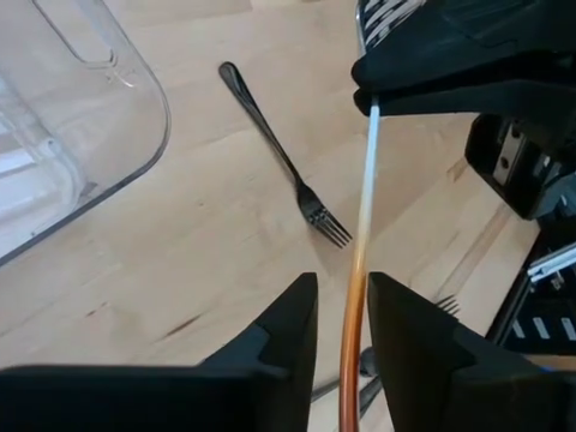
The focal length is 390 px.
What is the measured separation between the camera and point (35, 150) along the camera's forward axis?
222 millimetres

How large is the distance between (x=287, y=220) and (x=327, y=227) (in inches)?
1.58

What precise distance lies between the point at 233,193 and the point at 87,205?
0.098 metres

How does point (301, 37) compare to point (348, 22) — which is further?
point (348, 22)

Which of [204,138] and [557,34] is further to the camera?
[204,138]

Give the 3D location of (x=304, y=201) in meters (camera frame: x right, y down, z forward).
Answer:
(0.014, -0.013, 0.327)

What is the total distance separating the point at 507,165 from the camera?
0.196 meters

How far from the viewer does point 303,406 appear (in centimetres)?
6.9

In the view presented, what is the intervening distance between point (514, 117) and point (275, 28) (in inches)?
10.60

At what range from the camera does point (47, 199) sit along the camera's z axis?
22.0cm

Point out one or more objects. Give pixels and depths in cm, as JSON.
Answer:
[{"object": "dark fork", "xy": [280, 154], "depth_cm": 32.5}]

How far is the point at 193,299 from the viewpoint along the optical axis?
0.839 feet

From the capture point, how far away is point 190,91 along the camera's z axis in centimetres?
28.9

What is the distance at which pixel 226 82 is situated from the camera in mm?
310

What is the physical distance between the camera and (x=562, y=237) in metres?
0.583

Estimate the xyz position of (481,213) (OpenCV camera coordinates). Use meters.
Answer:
(0.260, -0.004, 0.508)

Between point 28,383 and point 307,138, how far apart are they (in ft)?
1.073
